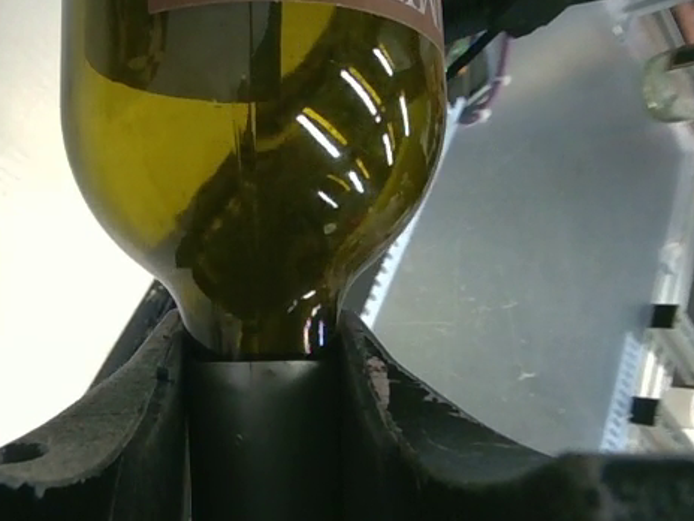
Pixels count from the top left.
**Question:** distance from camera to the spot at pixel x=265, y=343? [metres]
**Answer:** 0.109

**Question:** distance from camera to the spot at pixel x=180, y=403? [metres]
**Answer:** 0.090

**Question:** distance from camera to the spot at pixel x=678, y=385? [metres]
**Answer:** 0.797

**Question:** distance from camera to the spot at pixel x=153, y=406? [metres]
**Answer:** 0.089

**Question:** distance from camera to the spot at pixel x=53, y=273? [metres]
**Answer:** 0.285

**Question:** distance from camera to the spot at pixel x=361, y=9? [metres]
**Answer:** 0.100

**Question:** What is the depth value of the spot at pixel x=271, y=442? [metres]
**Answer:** 0.098

